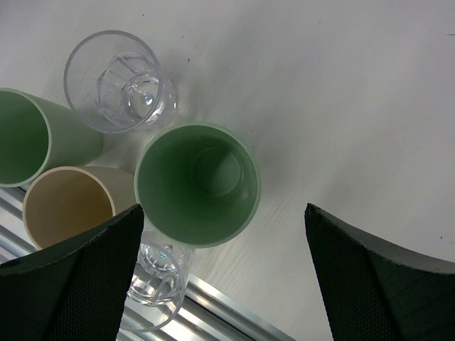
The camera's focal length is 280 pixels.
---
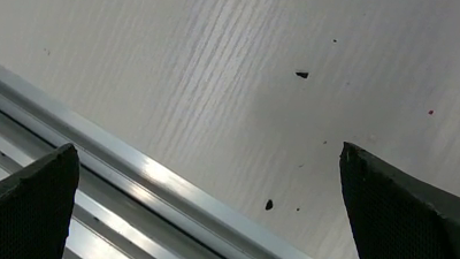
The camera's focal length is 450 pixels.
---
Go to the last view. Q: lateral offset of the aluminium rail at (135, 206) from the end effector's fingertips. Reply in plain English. Just about 0.043 m to the left.
